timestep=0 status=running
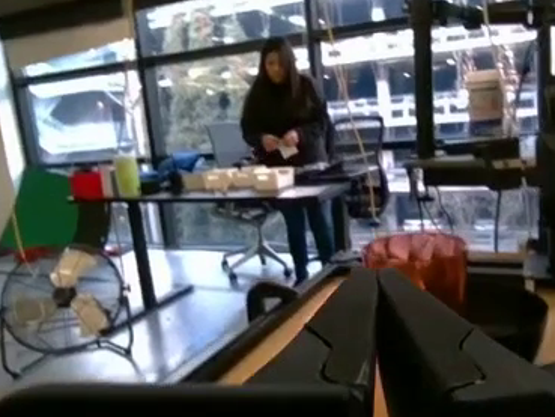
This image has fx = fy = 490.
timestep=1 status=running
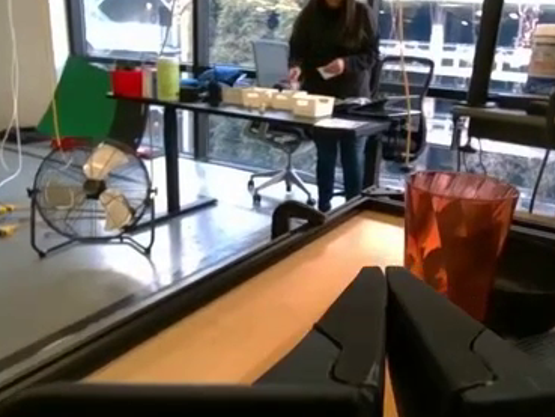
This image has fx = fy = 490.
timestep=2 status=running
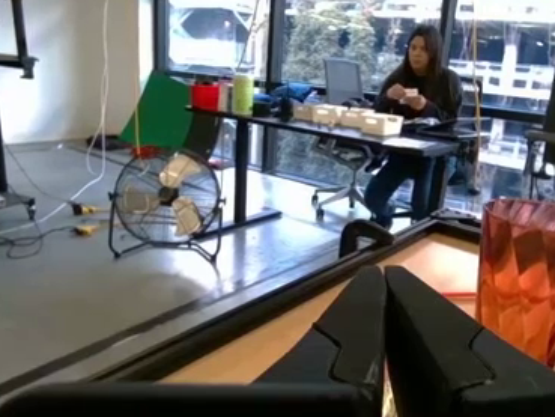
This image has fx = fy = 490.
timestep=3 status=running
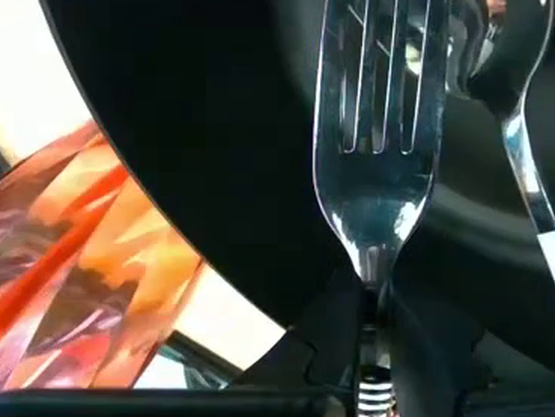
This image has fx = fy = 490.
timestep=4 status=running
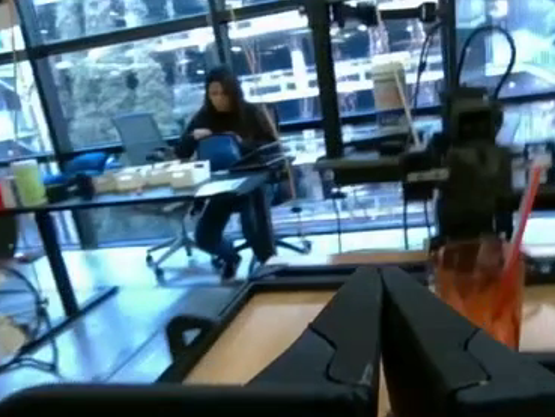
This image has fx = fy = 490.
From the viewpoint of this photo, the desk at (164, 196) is 234 centimetres away.
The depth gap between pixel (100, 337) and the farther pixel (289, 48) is 67 centimetres.
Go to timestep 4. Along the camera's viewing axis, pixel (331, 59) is 123 centimetres out.
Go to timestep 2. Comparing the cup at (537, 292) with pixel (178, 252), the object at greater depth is pixel (178, 252).
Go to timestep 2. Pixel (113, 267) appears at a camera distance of 269 centimetres.
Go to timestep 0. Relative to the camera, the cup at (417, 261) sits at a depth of 38 centimetres.
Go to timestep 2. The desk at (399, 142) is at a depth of 222 centimetres.
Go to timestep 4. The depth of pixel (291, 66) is 353 centimetres.
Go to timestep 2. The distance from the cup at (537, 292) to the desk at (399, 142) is 194 centimetres.
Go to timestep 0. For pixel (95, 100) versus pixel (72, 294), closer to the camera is pixel (72, 294).
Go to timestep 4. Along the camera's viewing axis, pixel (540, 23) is 294 centimetres out.
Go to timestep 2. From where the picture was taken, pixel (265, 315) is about 51 centimetres away.
